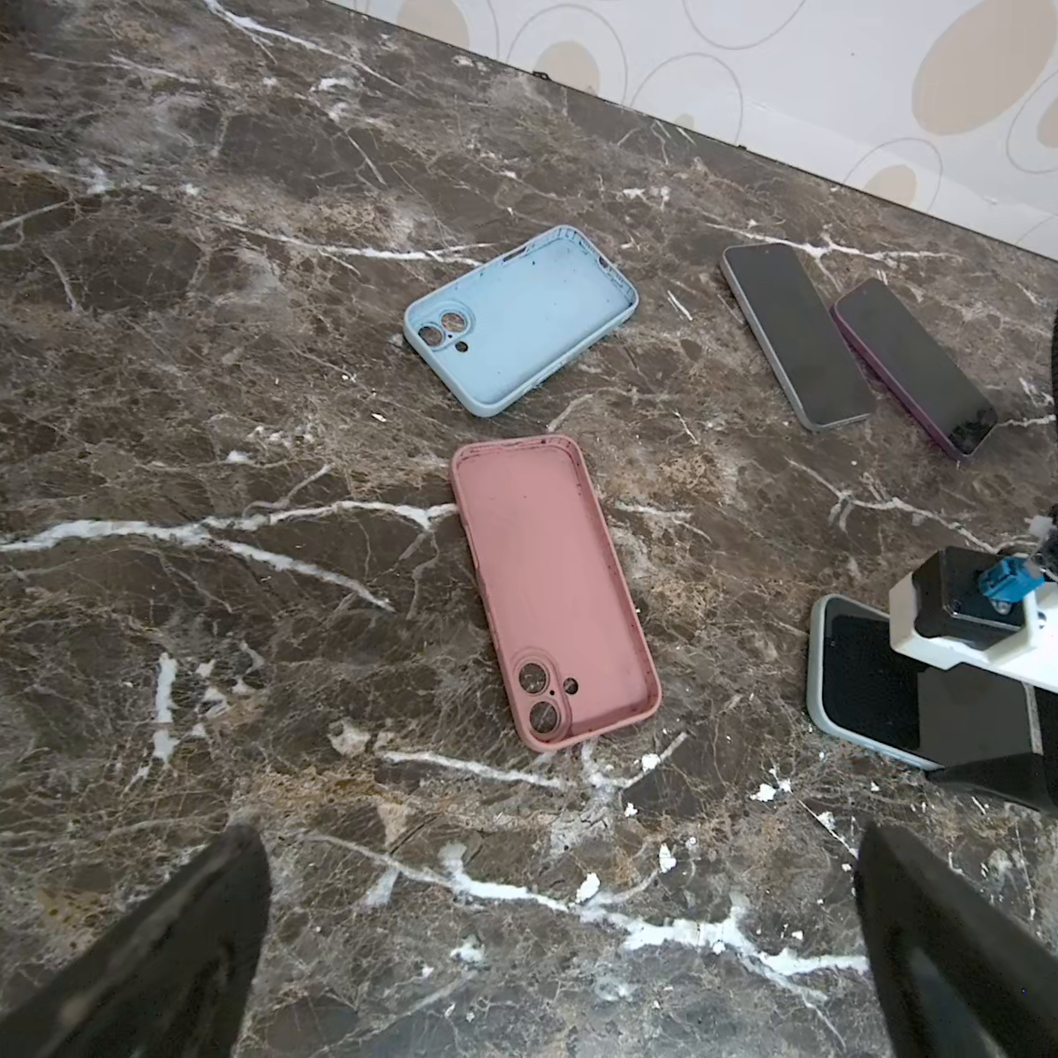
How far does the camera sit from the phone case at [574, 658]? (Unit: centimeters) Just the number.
29.3
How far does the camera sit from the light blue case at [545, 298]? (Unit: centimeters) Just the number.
37.6
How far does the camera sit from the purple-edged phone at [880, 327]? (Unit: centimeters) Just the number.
46.5
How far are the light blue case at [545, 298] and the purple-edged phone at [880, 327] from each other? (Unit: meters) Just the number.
0.275
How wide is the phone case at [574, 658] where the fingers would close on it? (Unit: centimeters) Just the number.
7.4
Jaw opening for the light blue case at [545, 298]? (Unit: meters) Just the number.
0.078
